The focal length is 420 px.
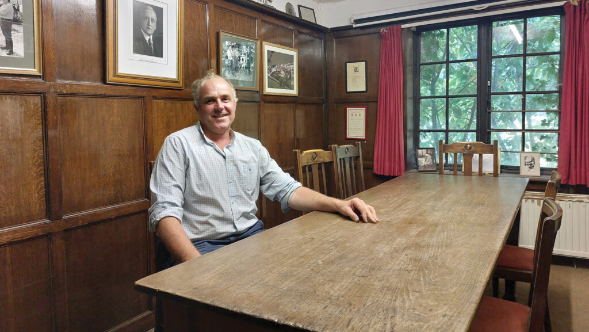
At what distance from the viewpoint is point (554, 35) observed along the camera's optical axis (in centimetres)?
349

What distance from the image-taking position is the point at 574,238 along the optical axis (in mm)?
3326

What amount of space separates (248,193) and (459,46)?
288 centimetres

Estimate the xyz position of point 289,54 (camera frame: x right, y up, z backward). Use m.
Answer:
(-0.05, 0.99, -3.67)

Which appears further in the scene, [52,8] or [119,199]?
[119,199]

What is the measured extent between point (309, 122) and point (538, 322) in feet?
9.97

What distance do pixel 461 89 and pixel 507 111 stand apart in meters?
0.46

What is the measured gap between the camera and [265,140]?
348 centimetres

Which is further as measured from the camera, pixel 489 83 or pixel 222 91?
pixel 489 83

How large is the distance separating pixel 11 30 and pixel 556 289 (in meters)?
3.63

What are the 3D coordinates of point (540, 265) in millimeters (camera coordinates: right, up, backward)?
(700, -283, -1182)

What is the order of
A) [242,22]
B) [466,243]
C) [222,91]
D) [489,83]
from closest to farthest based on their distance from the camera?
1. [466,243]
2. [222,91]
3. [242,22]
4. [489,83]

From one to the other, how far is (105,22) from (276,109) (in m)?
1.67

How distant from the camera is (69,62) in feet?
6.76

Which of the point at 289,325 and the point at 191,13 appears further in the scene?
the point at 191,13

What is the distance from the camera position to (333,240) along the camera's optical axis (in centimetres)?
137

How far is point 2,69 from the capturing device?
70.2 inches

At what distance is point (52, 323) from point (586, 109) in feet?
12.6

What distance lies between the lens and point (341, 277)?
103 centimetres

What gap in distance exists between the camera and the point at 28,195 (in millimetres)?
1929

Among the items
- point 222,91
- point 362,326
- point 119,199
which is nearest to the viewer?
point 362,326

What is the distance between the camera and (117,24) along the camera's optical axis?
2.23 meters

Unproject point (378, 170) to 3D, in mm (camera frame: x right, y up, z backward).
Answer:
(819, -39, -4062)
